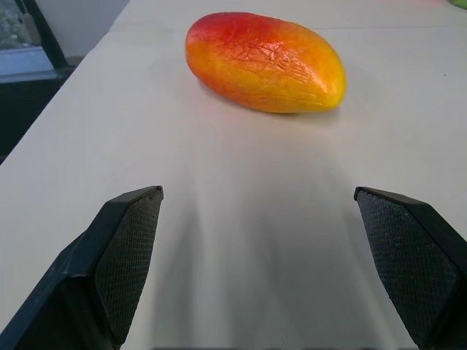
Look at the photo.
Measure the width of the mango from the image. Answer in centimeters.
5.3 cm

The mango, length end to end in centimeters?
10.1 cm

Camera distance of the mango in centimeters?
15.9 cm

